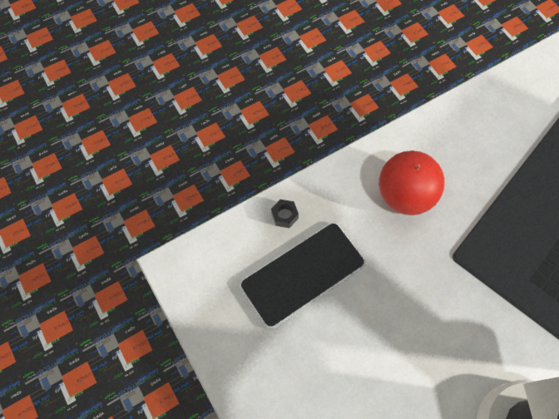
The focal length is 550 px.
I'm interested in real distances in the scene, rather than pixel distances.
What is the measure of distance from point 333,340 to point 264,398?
106 millimetres

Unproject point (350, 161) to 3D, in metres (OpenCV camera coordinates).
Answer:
(0.099, -0.067, 0.761)

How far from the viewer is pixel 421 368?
64.9 cm

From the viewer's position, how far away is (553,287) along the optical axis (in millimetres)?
669

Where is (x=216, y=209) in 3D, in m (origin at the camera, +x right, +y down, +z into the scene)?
(-0.197, -0.001, 1.732)

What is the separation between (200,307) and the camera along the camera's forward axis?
0.687 metres

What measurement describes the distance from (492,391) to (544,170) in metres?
0.312

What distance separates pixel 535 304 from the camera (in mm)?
662

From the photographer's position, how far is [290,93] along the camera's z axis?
1.895m

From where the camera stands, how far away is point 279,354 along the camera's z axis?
66.1 cm

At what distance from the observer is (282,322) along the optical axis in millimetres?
670

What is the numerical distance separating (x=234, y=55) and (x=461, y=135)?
134.0 centimetres

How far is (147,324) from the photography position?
159.7 centimetres

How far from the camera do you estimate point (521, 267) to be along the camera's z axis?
681mm

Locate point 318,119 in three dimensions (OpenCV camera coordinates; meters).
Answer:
(0.131, -0.306, 1.851)
